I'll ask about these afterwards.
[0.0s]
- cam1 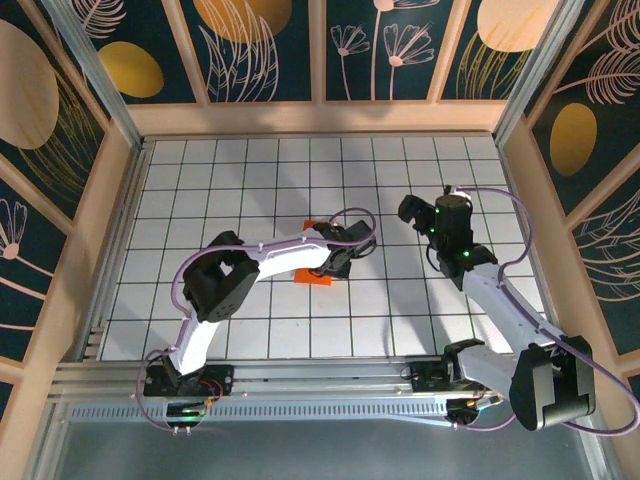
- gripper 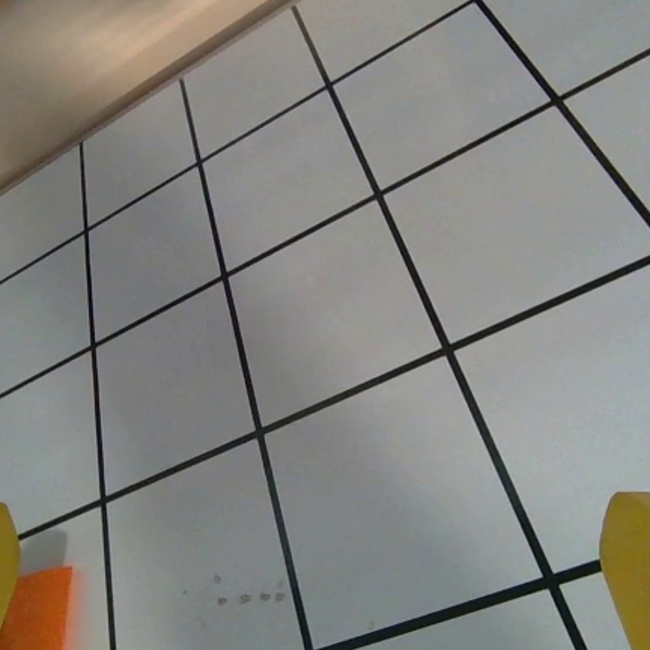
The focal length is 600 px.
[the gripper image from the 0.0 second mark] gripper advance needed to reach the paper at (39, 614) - 136 millimetres.
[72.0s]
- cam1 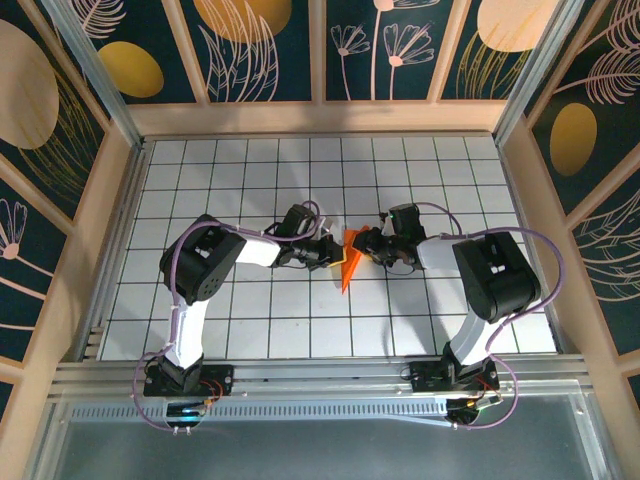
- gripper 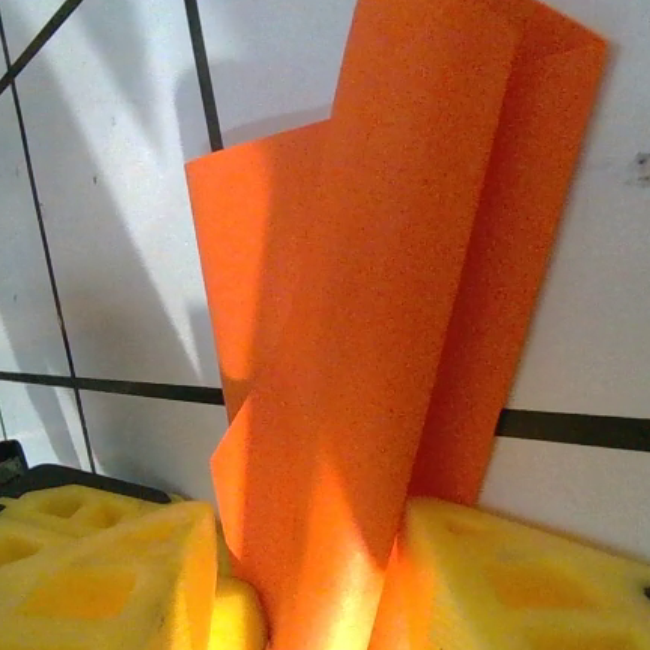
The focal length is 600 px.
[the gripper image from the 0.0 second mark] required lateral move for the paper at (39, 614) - Left.
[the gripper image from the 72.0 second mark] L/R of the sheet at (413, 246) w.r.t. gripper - Right.
